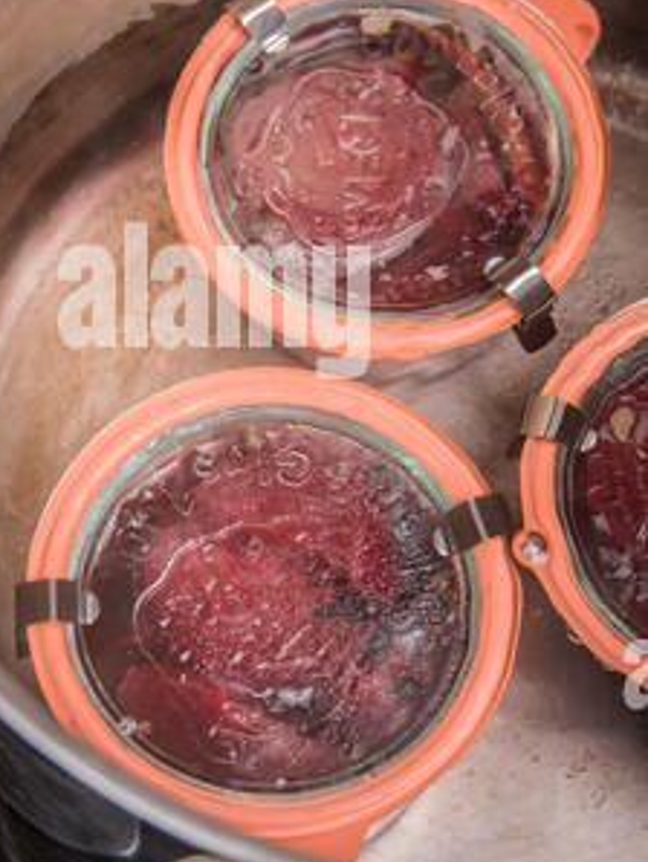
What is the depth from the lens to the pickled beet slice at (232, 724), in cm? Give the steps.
Edges: (118, 688), (342, 772)
Real size across the view ~ 5.3 cm
Size in pixels = sqrt((342 - 118)**2 + (772 - 688)**2) = 239 px
Focal length ~ 1970 px
Distance = focal length * real size / size in pixels = 1970 * 5.3 / 239 = 43.7 cm
